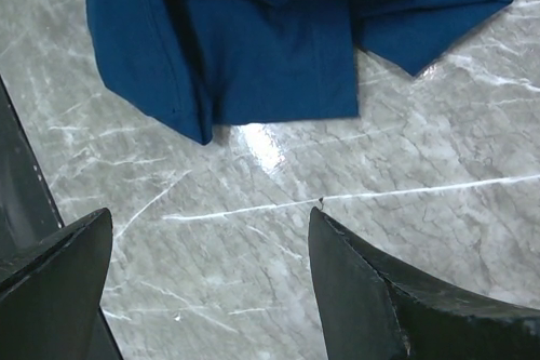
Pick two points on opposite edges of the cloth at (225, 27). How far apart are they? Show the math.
True size ~ 24.9 cm
Edges: (89, 27), (472, 27)
Size in the image = 472 - 89 = 383 px
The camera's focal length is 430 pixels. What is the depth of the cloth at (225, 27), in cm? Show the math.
Depth = focal length * true size / size in the image = 430 * 24.9 / 383 = 28.0 cm
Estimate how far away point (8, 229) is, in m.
0.435
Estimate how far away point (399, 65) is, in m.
0.268
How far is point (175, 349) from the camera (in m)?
0.353
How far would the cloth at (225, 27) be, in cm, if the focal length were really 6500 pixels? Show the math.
Depth = focal length * true size / size in the image = 6500 * 24.9 / 383 = 422.6 cm
